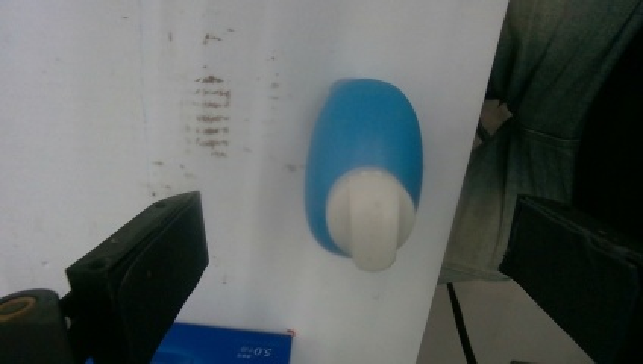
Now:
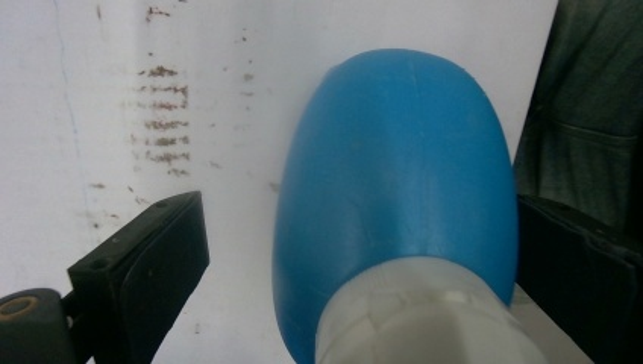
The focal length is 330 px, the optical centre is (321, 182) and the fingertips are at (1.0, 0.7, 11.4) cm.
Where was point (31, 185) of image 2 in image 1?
[108, 161]
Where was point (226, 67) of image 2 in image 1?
[259, 78]
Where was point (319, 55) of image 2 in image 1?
[328, 71]
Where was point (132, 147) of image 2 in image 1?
[186, 135]
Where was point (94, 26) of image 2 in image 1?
[166, 46]
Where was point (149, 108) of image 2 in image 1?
[200, 106]
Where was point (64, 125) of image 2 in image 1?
[137, 117]
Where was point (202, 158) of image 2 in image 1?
[237, 144]
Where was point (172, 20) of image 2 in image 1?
[222, 43]
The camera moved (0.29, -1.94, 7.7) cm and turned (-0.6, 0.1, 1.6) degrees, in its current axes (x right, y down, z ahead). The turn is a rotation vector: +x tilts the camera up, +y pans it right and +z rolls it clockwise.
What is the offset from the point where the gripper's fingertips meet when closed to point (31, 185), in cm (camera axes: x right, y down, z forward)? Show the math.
Match in image 1: (108, 161)
Lens distortion: small
Corrected for the turn = (108, 161) rotated by (0.6, -0.1, -1.6) degrees = (106, 163)
Parallax in x = 106 - 31 = 75 px
Pixels from centre = 106 - 321 = -215 px
Depth = (focal length · move right - pixels from centre · move ahead) / parallax = (330 · 0.29 - (-215) · 7.7) / 75 = (95.7 - (-1655.5)) / 75 = 1751.2 / 75 = 23.3 cm
Right of the camera ≈ -20.7 cm
Down from the camera ≈ 0.2 cm
From the fingertips = (right, down, depth) - fingertips = (-20.7, 0.2, 23.3) - (1.0, 0.7, 11.4) = (-21.7, -0.5, 11.9) cm
Between the fingers? no
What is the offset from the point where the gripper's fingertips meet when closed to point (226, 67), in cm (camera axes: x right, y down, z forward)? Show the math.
Match in image 1: (259, 78)
Lens distortion: small
Corrected for the turn = (259, 78) rotated by (0.6, -0.1, -1.6) degrees = (255, 76)
Parallax in x = 255 - 226 = 29 px
Pixels from centre = 255 - 321 = -66 px
Depth = (focal length · move right - pixels from centre · move ahead) / parallax = (330 · 0.29 - (-66) · 7.7) / 29 = (95.7 - (-508.2)) / 29 = 603.9 / 29 = 20.8 cm
Right of the camera = (x - centre x) · depth / focal length = (226 - 321) · 20.8 / 330 = -6.0 cm
Down from the camera = (y - centre y) · depth / focal length = (67 - 182) · 20.8 / 330 = -7.2 cm
From the fingertips = (right, down, depth) - fingertips = (-6.0, -7.2, 20.8) - (1.0, 0.7, 11.4) = (-7.0, -7.9, 9.4) cm
Between the fingers? no
